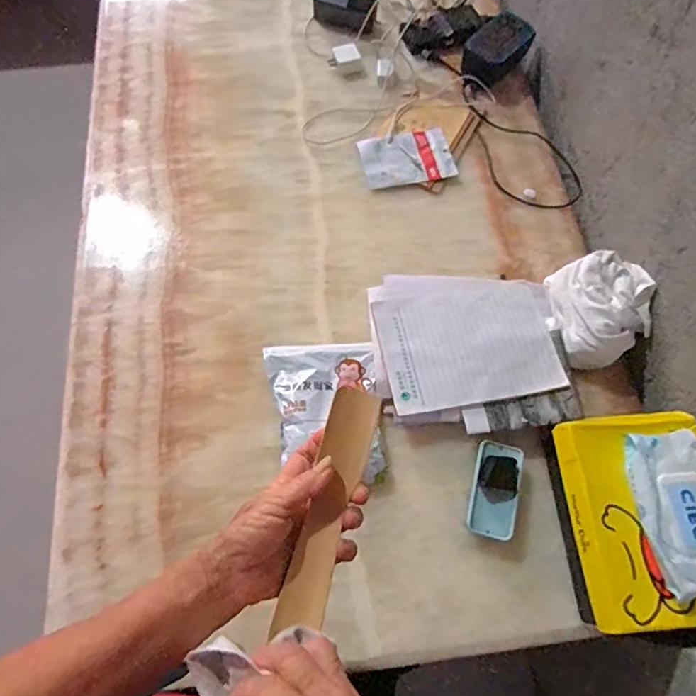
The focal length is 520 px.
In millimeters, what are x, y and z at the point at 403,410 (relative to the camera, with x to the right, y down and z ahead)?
(80, 91, 748)

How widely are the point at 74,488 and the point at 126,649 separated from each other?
0.454 meters

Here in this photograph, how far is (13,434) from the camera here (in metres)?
1.320

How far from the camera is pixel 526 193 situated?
0.948 m

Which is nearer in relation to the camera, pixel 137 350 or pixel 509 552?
pixel 509 552

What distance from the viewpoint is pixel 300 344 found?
0.806 m

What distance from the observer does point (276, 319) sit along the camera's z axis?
83.1 cm

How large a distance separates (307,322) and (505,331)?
307 mm

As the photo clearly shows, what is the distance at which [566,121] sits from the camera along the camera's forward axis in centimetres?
97.5

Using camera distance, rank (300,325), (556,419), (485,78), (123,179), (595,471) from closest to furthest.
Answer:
(595,471) → (556,419) → (300,325) → (123,179) → (485,78)

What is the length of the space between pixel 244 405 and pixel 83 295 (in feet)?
1.046

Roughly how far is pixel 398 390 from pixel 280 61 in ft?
2.450

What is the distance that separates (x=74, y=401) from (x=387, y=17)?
3.155ft

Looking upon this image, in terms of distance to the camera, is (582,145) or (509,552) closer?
(509,552)

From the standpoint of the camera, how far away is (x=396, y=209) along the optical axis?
92.6cm

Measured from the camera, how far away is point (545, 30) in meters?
1.019

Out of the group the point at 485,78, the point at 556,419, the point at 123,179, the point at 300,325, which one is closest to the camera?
the point at 556,419

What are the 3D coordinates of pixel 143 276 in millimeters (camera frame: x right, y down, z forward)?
(-337, -117, 856)

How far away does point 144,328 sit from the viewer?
81.1 centimetres

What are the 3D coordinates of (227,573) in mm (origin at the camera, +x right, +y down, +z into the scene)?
(-84, 156, 360)

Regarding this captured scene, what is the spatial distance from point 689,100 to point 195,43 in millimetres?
894

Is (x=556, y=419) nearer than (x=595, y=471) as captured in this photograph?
No

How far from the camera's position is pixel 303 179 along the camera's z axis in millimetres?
932
